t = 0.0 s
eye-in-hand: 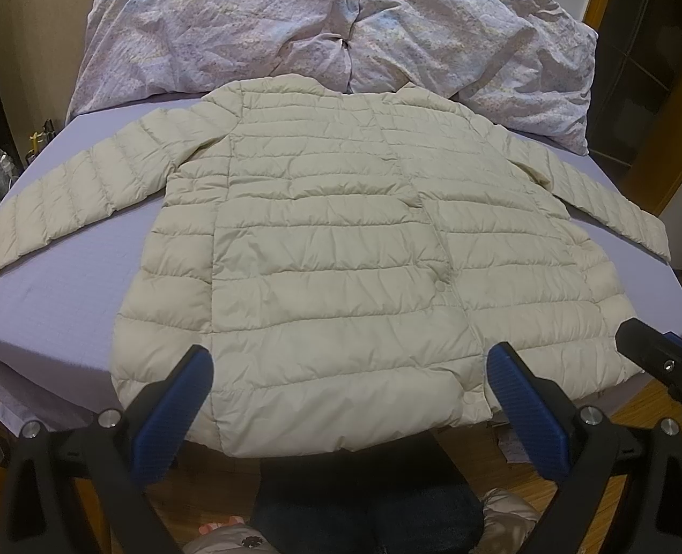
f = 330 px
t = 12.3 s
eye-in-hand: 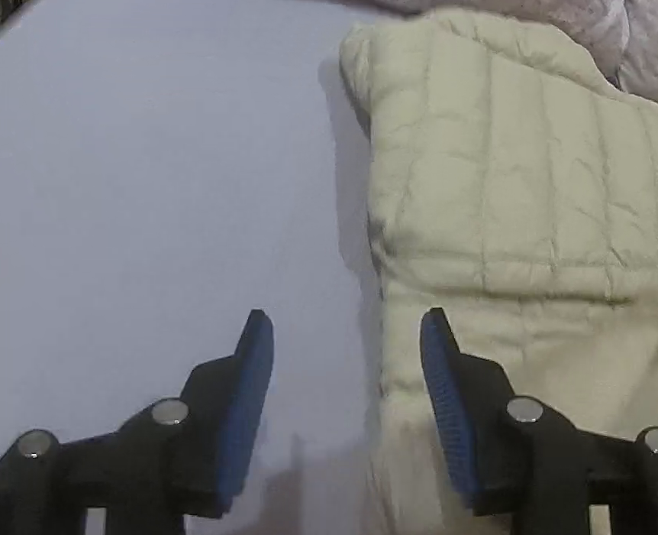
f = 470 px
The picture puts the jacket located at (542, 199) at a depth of 24.5 cm.
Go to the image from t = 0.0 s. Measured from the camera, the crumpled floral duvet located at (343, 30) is 50.2 cm away.
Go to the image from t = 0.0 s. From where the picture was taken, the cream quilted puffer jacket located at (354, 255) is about 27.9 cm away.
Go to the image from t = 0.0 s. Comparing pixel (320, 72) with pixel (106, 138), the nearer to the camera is pixel (106, 138).
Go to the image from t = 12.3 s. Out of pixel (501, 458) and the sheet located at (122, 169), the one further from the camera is the sheet located at (122, 169).
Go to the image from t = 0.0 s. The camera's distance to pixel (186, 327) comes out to 22.9 cm.
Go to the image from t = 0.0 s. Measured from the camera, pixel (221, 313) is 24.4 cm away.
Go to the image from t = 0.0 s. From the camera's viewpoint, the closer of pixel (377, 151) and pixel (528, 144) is pixel (377, 151).
